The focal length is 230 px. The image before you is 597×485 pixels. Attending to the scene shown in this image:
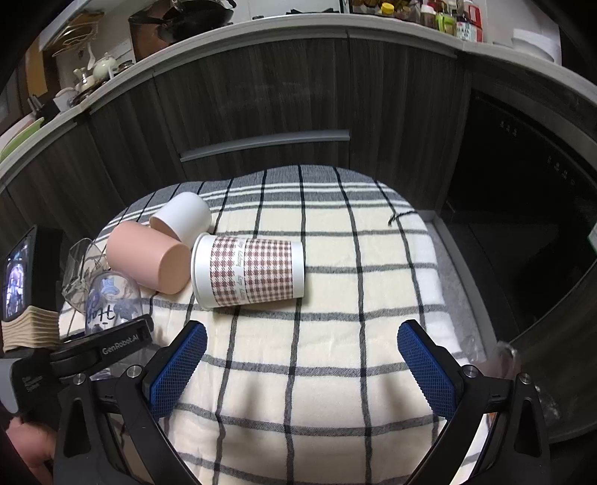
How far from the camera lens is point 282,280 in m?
0.187

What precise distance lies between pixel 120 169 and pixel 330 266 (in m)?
0.968

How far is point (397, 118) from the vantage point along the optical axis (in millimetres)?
594

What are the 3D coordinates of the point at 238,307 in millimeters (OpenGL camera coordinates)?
(-64, -51, -222)

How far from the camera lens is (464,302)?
26.87 inches

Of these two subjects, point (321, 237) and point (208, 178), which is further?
point (208, 178)

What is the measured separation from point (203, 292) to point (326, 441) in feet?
0.517

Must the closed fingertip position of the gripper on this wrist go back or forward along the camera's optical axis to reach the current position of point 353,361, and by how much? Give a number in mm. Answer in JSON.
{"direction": "forward", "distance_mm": 47}

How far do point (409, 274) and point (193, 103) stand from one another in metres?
0.745

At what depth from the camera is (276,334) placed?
0.200 metres

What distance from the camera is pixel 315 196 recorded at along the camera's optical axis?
1.081 feet

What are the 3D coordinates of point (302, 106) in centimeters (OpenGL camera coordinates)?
(0.2, 45.3, -58.5)

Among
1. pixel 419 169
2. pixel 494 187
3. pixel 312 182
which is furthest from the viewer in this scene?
pixel 419 169

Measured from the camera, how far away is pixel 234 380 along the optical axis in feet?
0.567

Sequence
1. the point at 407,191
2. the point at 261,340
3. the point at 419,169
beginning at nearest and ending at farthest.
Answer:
the point at 261,340 < the point at 419,169 < the point at 407,191

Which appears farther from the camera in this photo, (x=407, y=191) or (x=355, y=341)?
(x=407, y=191)

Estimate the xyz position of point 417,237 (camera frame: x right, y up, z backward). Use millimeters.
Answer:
(144, 23, -260)

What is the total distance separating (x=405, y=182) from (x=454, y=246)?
32.0cm

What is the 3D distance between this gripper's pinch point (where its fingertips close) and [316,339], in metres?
0.075

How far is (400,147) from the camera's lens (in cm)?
67.3

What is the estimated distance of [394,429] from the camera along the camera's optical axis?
131mm

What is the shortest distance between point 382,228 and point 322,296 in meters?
0.121

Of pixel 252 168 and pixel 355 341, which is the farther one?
pixel 252 168

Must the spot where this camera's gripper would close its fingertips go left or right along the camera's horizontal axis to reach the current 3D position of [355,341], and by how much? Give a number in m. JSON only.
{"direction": "right", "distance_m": 0.045}

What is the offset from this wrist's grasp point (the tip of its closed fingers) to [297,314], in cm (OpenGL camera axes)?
(-0.6, -1.8, -8.3)

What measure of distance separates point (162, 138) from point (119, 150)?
225mm

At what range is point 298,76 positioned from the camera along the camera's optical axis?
20.04 inches
